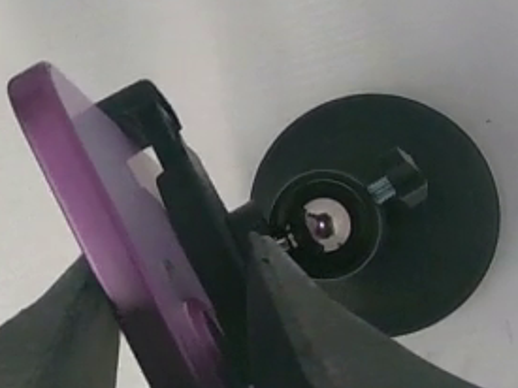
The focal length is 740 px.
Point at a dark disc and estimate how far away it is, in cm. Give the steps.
Position in the image: (436, 249)
Opposite edges: (312, 109), (465, 298)
Size in pixels = √((465 - 312)² + (298 - 109)²) = 243 px
Real size ≈ 11.1 cm
Distance = focal length · real size / size in pixels = 740 · 11.1 / 243 = 33.8 cm
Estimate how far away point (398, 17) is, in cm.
34.8
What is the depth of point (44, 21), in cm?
40.0
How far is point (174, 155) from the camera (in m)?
0.15
